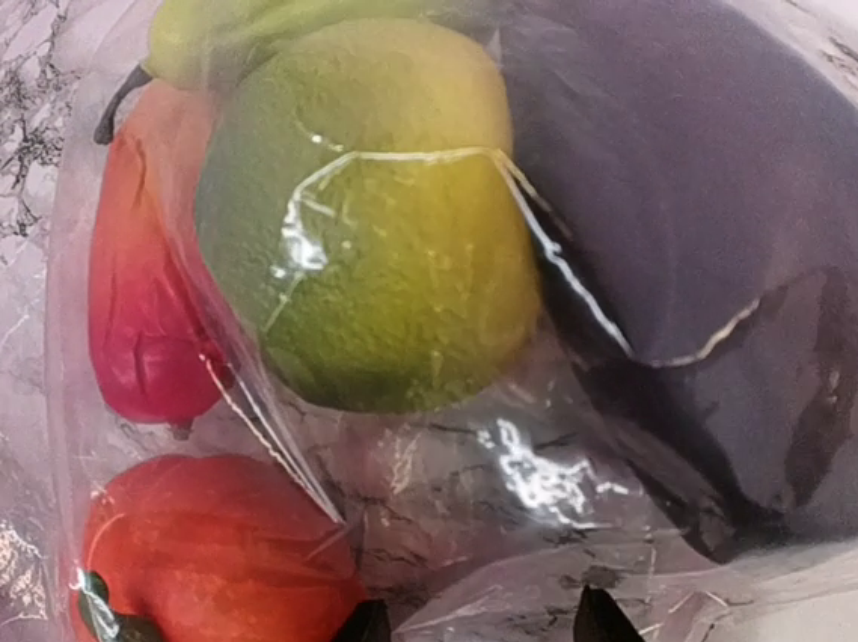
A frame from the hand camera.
- Starting from the centre of the picture, which direction leads away from the red fruit near (148, 332), right or left?
- right
- If the purple eggplant near (756, 290) is the target, which direction of camera turn would correct the aim, right or left?
- right
- Would someone who claims the red fruit near (148, 332) lies left of the image centre be mistaken?
- no
- To retreat from the purple eggplant near (756, 290), should a gripper at the image's centre head left or right in the picture?
- left
- Assuming the yellow-green fruit near (380, 278) and the purple eggplant near (756, 290) were identical in real size, which would cover more pixels, the yellow-green fruit near (380, 278) or the purple eggplant near (756, 290)?
- the yellow-green fruit
